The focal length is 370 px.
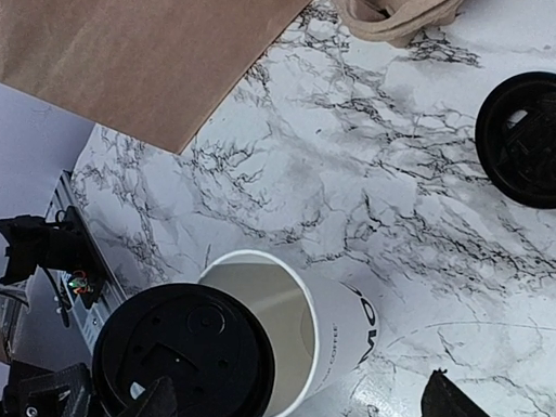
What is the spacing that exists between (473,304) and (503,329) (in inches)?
1.03

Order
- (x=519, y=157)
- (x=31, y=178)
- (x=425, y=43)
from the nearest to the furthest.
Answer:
(x=519, y=157)
(x=425, y=43)
(x=31, y=178)

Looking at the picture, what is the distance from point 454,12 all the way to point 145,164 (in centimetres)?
39.2

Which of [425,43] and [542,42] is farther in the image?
[425,43]

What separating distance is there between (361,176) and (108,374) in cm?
21.8

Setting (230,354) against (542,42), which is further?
(542,42)

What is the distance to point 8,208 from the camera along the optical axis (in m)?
0.63

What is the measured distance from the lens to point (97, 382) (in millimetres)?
143

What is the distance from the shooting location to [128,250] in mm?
445

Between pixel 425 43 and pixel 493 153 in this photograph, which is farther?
pixel 425 43

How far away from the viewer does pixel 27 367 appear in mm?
268

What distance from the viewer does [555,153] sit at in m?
0.19

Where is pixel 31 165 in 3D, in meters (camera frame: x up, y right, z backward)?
(0.085, -0.481, -0.620)

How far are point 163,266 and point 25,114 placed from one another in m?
0.44

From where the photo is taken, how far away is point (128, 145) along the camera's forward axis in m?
0.51

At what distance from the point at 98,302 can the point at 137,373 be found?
380 mm

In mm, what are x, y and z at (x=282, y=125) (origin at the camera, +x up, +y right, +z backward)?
(77, 4, -338)

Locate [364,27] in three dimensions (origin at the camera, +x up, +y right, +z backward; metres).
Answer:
(0.130, 0.061, -0.241)

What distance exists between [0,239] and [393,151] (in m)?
0.46

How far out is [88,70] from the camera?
0.968ft

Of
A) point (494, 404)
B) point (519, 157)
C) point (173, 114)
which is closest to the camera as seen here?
point (494, 404)

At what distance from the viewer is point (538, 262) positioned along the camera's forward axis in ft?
0.62

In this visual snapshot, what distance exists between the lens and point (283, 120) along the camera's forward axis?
33.9cm
